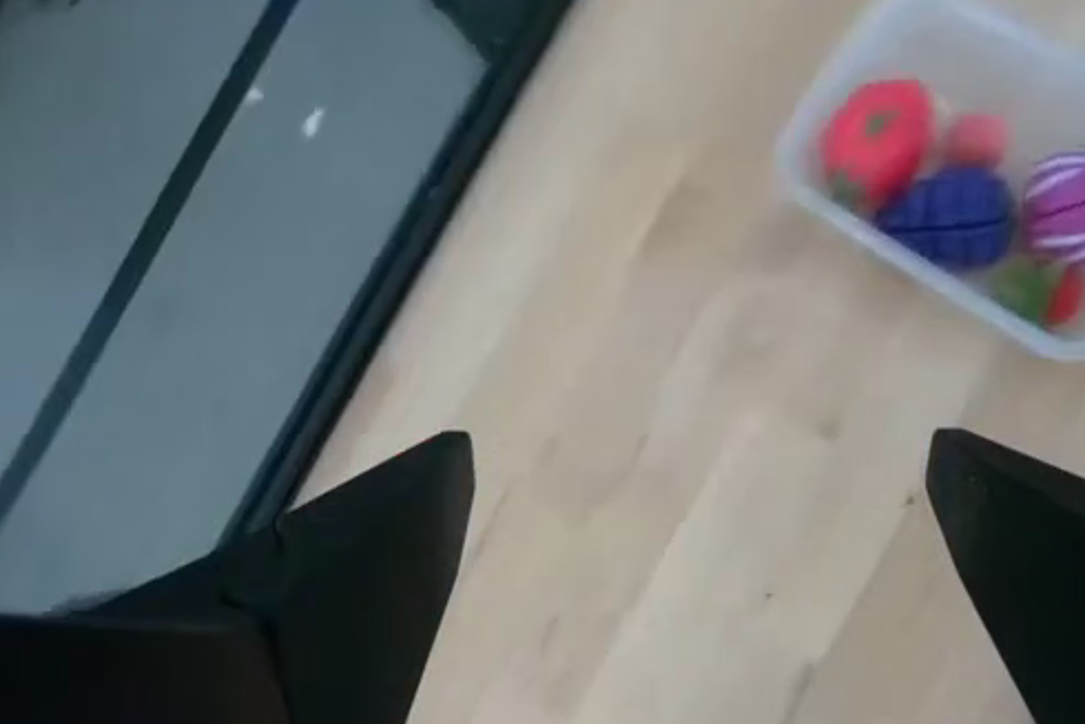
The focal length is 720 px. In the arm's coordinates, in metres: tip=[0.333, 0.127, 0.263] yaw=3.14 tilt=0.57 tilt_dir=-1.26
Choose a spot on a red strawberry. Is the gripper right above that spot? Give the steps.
Red strawberry: pixel (880, 129)
Spot straight below the gripper: (766, 480)
Error right in the image ≈ 0.062 m
Error up in the image ≈ 0.161 m
Image right, in the arm's axes = (cos(yaw), sin(yaw)) = (cos(3.14), sin(3.14)) = (-1.000, 0.002)
Image up, in the arm's axes = (-sin(yaw), cos(yaw)) = (-0.002, -1.000)
Move = error right × image right + error up × image up = 0.062 × (-1.000, 0.002) + 0.161 × (-0.002, -1.000) = (-0.062, -0.161) m
Goal = tip + move = (0.333, 0.127) + (-0.062, -0.161) = (0.271, -0.034) m
Distance to move = √((-0.062)² + (-0.161)²) = 0.173 m
Lined up (within 0.02 m)? 0.173 ≥ 0.02, so no
